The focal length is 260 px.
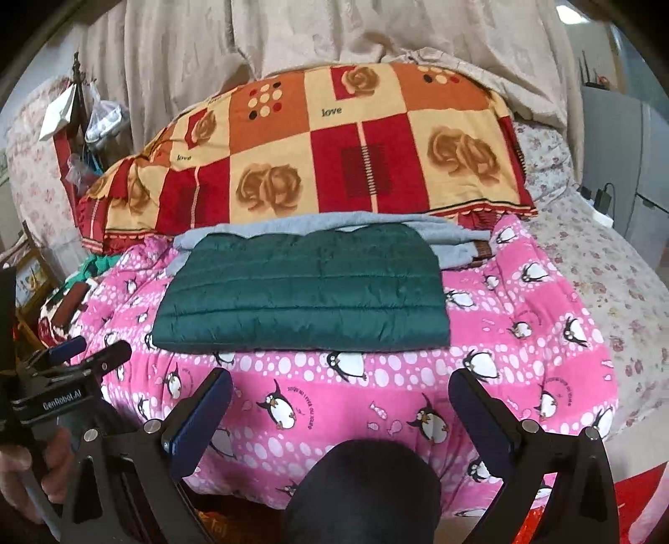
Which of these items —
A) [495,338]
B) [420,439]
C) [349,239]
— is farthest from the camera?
[349,239]

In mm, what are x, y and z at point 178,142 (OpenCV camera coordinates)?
(-559, -548, 663)

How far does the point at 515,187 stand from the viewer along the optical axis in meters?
0.477

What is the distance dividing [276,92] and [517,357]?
872mm

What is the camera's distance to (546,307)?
297 millimetres

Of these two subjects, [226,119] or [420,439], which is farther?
[226,119]

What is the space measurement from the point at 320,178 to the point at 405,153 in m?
0.226

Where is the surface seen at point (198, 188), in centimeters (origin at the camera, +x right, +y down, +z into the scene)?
(-44.4, -34.7, 69.1)

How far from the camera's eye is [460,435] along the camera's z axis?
0.240 meters

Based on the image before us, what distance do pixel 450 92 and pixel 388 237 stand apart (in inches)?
19.98

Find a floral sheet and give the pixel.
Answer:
[606, 268]

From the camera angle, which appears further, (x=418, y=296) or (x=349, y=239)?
(x=349, y=239)

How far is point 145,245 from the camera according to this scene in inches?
24.68

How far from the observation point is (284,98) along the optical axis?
1.906 feet

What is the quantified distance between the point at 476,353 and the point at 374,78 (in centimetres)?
72.2

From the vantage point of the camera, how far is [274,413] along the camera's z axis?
0.965ft

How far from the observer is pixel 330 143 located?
0.592m

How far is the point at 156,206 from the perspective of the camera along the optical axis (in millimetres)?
638
